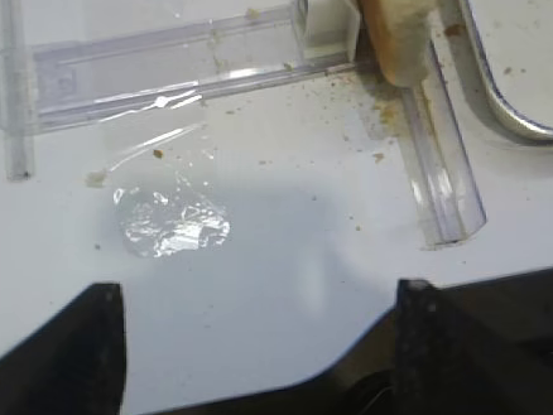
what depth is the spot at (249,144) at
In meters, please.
approx. 0.262 m
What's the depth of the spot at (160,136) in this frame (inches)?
approx. 10.4 in
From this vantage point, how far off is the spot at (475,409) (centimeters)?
approx. 8.4 cm
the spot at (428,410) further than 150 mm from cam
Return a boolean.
false
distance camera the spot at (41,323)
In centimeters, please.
approx. 24.5 cm
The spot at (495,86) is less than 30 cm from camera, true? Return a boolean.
true
